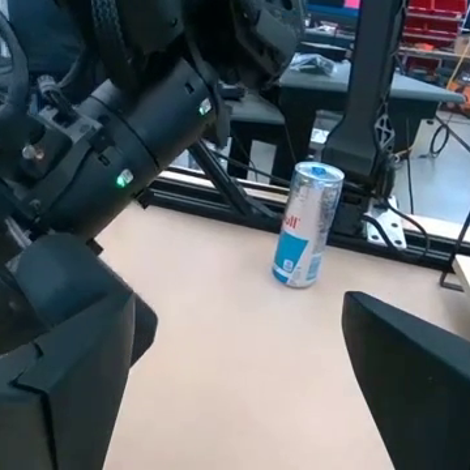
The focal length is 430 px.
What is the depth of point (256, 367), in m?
0.395
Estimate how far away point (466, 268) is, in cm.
49.8
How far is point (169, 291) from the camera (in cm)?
48.5
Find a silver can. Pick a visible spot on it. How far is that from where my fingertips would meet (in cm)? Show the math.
Where the fingertips would meet: pixel (242, 309), depth ≈ 10.9 cm
Silver can: pixel (319, 178), depth ≈ 45.2 cm
Forward = object depth - fingertip depth = 45.2 - 10.9 = 34.3 cm
Right of the fingertips ≈ 11.5 cm
Down from the fingertips ≈ -8.2 cm
Distance = √(forward² + right² + down²) = √(34.3² + 11.5² + (-8.2)²) = 37.1 cm
